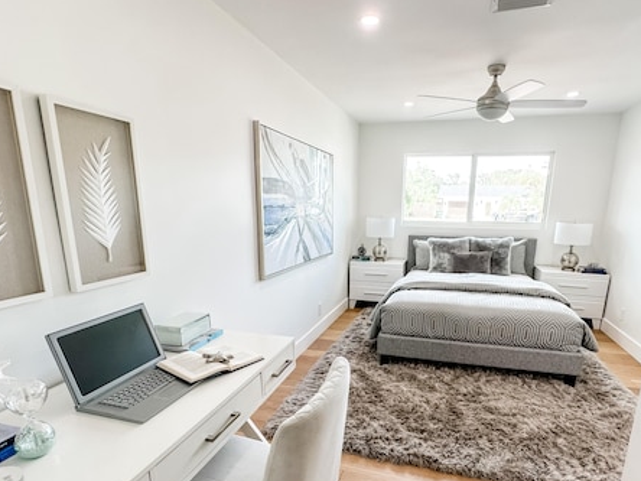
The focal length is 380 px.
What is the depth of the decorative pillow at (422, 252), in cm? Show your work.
Opposite edges: (420, 239), (422, 270)
Physical span: about 39.0 cm
Span in the image = sqrt((422 - 420)^2 + (270 - 239)^2) = 31 px
Distance = focal length * physical span / span in the image = 380 * 39.0 / 31 = 478.1 cm
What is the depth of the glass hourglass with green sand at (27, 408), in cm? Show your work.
Opposite edges: (24, 382), (37, 459)
Physical span: about 19.3 cm
Span in the image = sqrt((37 - 24)^2 + (459 - 382)^2) = 78 px
Distance = focal length * physical span / span in the image = 380 * 19.3 / 78 = 94.0 cm
